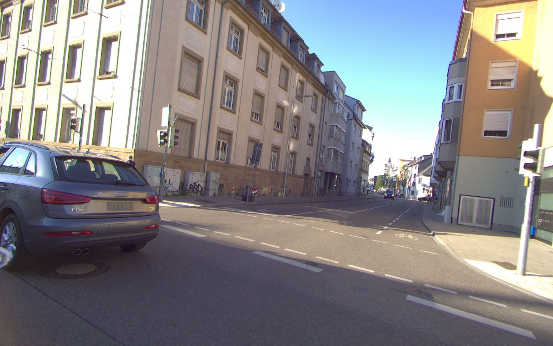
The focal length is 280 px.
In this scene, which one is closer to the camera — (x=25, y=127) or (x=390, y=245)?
(x=390, y=245)

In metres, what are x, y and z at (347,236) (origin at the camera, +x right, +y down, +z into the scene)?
(2.31, 1.77, 9.37)

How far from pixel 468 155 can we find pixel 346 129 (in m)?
21.9

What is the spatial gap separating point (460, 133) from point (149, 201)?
63.3 ft

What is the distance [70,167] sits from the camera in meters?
3.49

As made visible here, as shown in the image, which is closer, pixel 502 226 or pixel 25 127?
pixel 502 226

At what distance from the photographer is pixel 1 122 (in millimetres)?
19216

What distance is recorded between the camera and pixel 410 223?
16.5m

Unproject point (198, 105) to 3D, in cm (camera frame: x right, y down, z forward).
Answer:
(-450, -406, 1601)

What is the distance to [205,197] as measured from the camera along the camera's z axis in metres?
16.0

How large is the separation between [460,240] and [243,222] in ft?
27.4

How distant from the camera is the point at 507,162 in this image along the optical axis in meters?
16.3

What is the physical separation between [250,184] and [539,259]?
13.1m

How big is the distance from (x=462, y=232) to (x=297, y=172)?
1611 centimetres

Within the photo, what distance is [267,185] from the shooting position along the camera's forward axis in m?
23.1

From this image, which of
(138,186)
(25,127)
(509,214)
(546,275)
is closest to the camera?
(138,186)

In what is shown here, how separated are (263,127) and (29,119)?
15073 millimetres

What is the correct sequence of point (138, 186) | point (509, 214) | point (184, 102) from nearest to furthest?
point (138, 186)
point (184, 102)
point (509, 214)

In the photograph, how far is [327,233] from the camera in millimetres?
9506

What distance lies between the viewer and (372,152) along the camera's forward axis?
6643 cm

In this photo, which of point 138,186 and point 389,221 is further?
point 389,221

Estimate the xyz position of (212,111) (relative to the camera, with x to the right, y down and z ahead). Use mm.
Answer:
(-3898, -3975, 16953)

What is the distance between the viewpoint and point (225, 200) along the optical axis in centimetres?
1628
